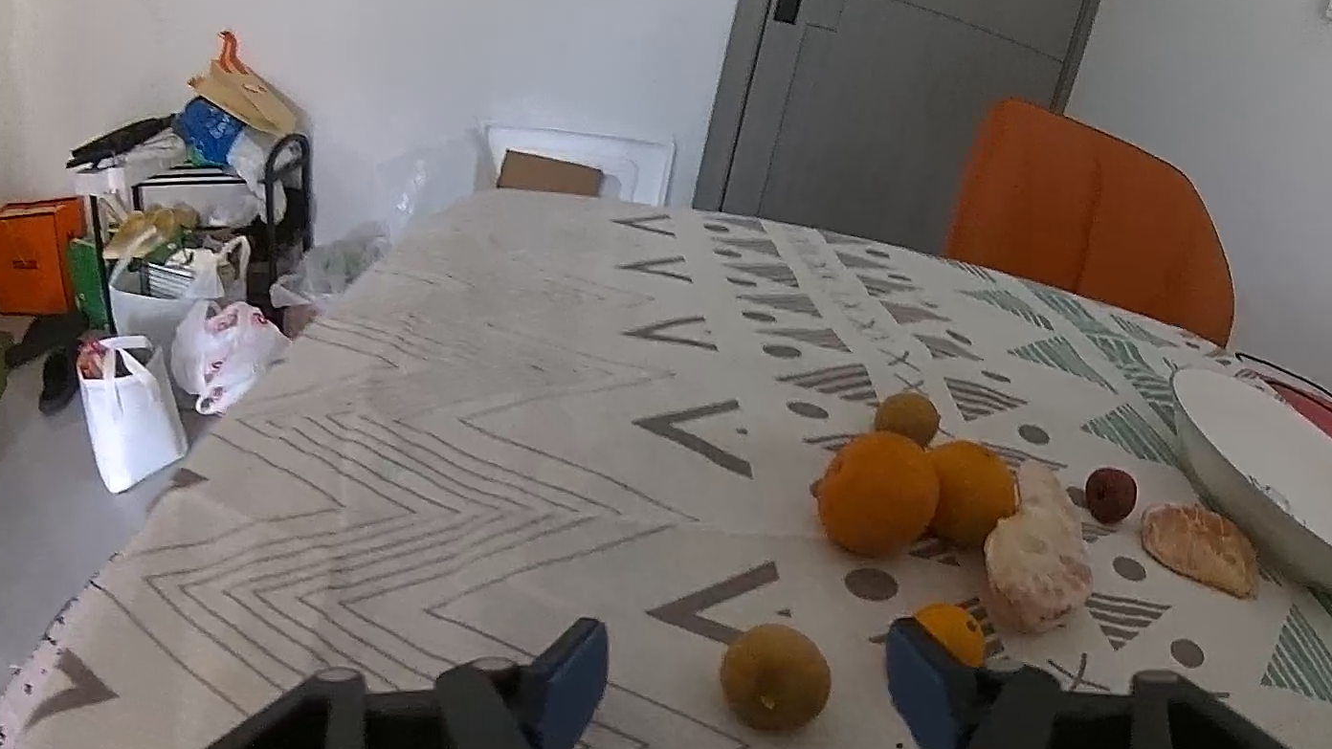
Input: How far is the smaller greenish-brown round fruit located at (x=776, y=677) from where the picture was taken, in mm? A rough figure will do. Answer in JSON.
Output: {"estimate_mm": 167}
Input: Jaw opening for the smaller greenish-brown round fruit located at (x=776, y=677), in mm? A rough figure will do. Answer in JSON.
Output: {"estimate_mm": 26}
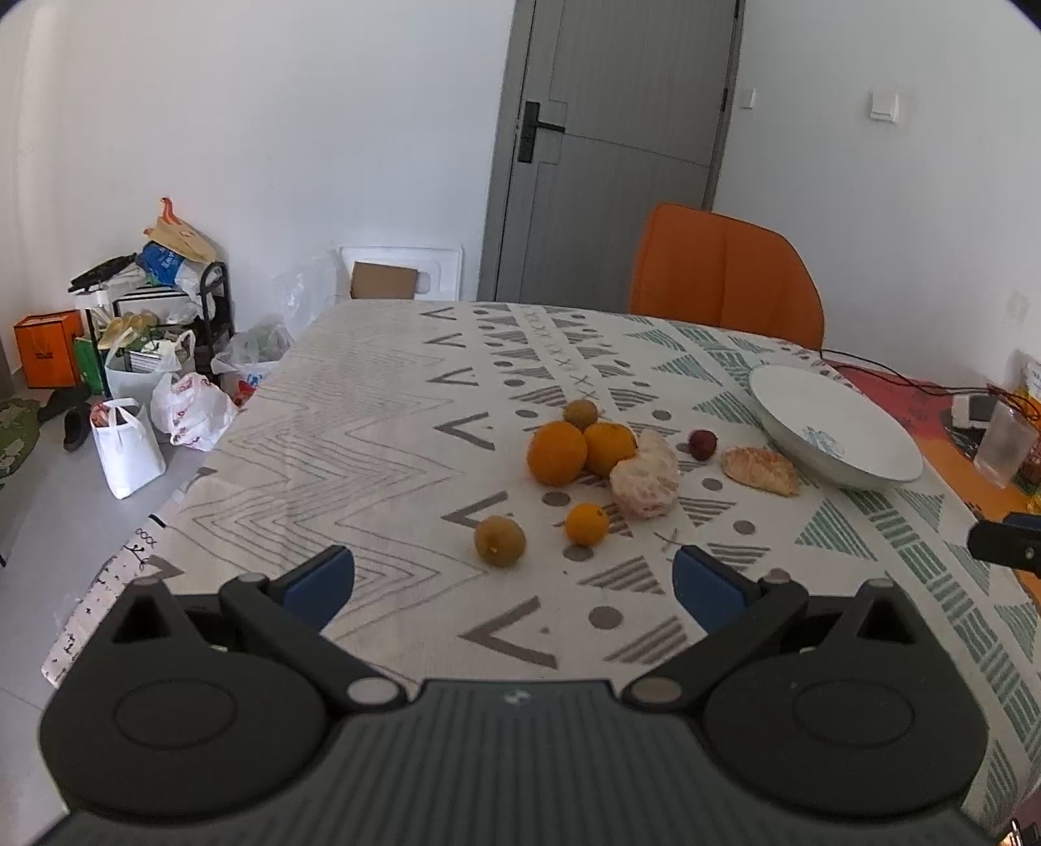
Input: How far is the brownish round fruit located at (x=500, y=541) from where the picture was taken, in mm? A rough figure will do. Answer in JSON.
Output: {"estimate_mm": 247}
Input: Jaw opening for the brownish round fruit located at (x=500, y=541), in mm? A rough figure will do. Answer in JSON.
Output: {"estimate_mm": 28}
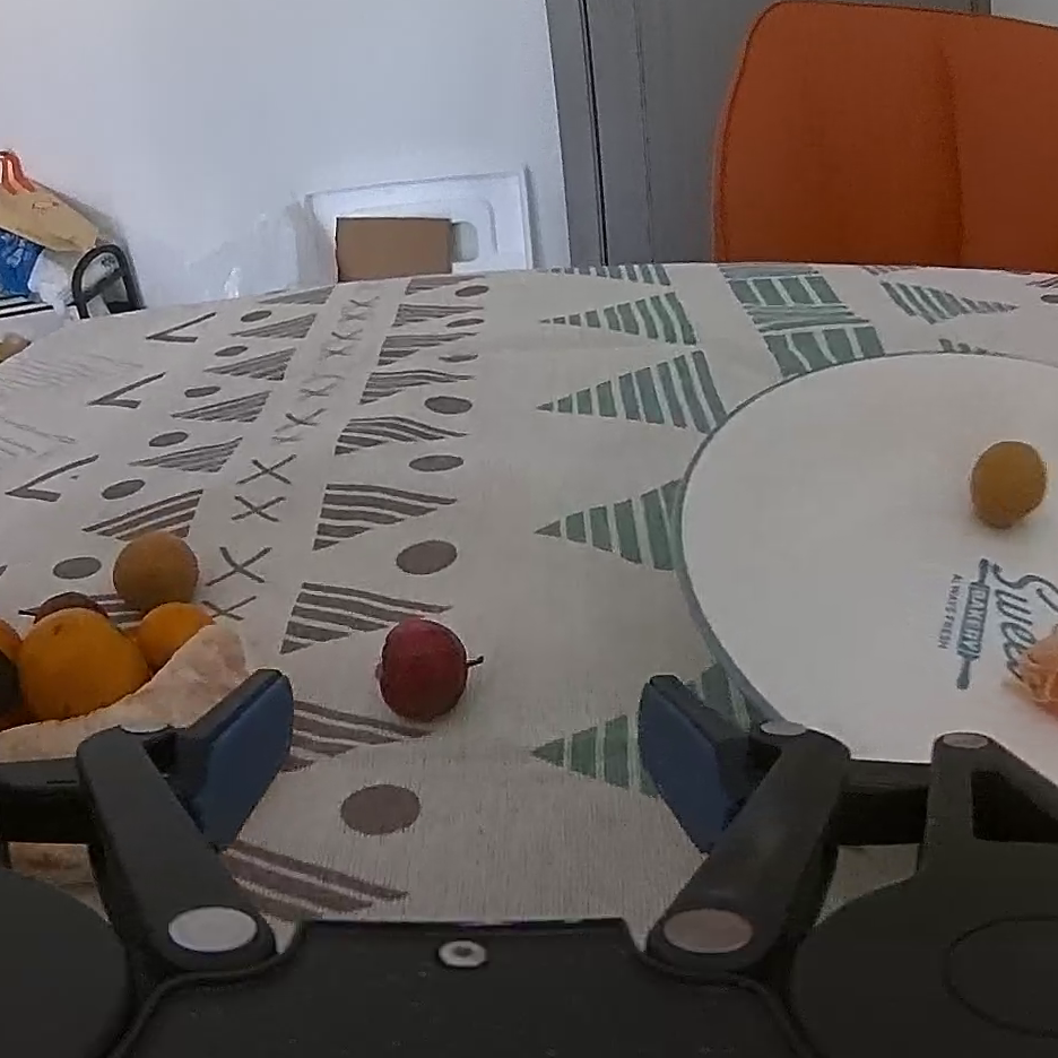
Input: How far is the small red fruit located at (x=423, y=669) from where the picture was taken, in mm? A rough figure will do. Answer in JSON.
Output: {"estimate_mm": 204}
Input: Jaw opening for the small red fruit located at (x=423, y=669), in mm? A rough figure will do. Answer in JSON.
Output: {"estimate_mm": 22}
